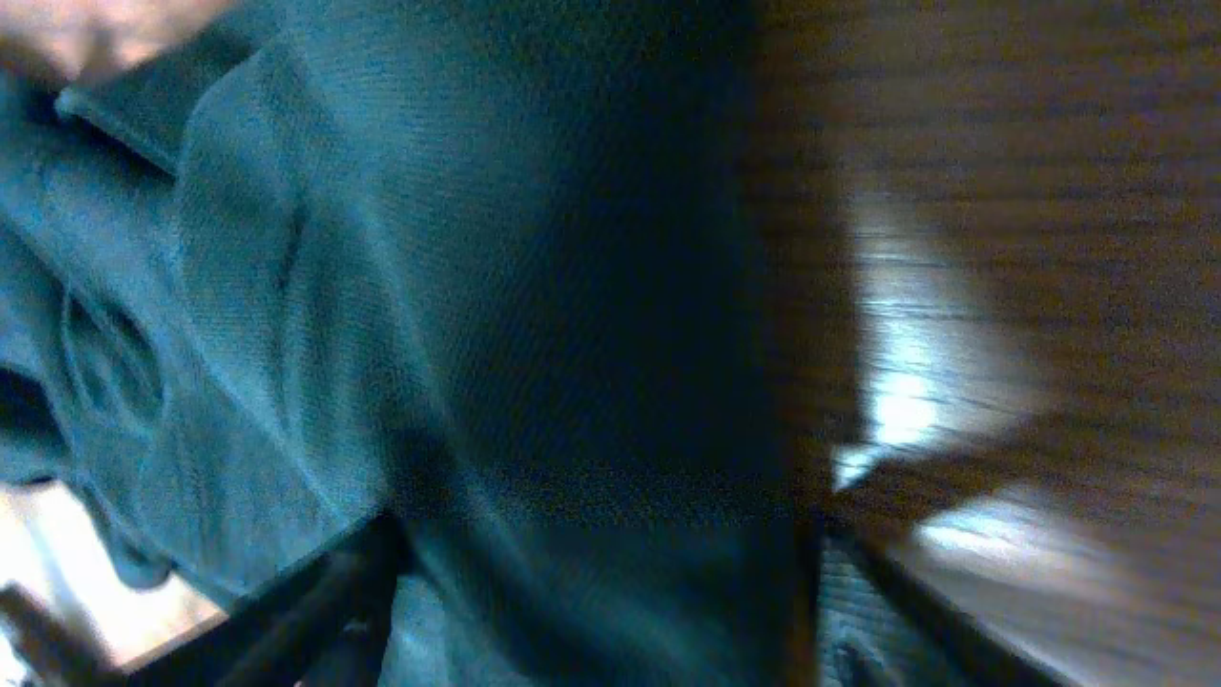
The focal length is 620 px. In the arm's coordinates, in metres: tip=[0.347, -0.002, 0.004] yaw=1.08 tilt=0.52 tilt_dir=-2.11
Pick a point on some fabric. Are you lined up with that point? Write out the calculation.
Fabric: at (378, 254)
Where the gripper would land: (603, 568)
Error right in the image ≈ -0.033 m
Error up in the image ≈ 0.046 m
Image right, in the arm's axes = (cos(yaw), sin(yaw)) = (cos(1.08), sin(1.08)) = (0.471, 0.882)
Image up, in the arm's axes = (-sin(yaw), cos(yaw)) = (-0.882, 0.471)
Move = error right · image right + error up · image up = -0.033 · (0.471, 0.882) + 0.046 · (-0.882, 0.471) = (-0.056, -0.007) m
Goal = tip + move = (0.347, -0.002) + (-0.056, -0.007) = (0.291, -0.009) m
Length of the move = √((-0.056)² + (-0.007)²) = 0.056 m
Lined up (within 0.02 m)? 0.056 ≥ 0.02, so no
